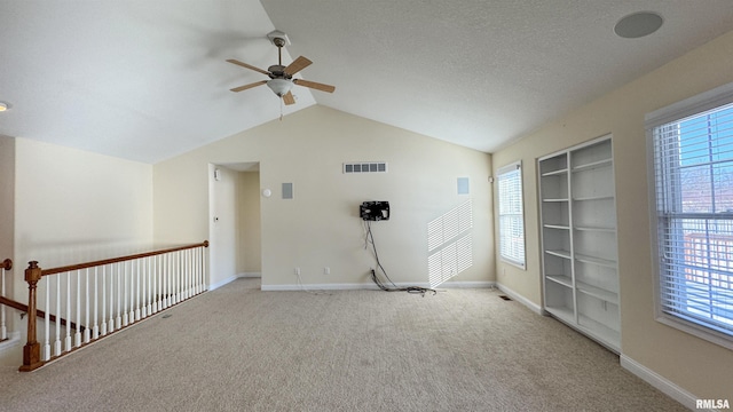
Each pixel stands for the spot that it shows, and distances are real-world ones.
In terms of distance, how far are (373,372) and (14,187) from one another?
4.54 metres

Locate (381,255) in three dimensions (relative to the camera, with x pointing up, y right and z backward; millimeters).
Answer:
(-899, 279, -4859)

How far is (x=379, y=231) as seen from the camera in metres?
4.86

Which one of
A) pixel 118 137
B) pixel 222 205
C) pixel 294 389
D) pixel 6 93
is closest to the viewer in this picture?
pixel 294 389

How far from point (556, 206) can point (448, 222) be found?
1690mm

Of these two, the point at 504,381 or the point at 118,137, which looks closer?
the point at 504,381

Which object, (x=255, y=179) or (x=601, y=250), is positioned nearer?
(x=601, y=250)

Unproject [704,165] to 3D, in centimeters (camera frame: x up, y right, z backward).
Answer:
(26, 220, -175)

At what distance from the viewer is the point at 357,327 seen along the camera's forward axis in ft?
10.5

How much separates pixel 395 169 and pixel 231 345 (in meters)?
3.56

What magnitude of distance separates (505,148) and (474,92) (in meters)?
1.79

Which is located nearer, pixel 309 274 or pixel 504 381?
pixel 504 381

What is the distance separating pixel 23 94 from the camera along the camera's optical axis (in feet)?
8.52

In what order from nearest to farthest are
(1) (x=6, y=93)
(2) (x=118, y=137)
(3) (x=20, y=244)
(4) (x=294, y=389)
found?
(4) (x=294, y=389), (1) (x=6, y=93), (3) (x=20, y=244), (2) (x=118, y=137)

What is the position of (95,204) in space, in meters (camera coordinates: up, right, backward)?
(0.03, -4.05, -4.02)

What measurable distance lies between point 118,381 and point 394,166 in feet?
14.2

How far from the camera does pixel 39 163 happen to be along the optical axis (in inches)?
132

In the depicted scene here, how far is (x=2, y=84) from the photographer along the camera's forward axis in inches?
95.9

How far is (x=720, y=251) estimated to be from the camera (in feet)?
5.51

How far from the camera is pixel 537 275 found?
3578mm

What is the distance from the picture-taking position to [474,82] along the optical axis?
282cm

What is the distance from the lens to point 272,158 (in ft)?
16.4

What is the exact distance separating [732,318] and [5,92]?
5911 mm
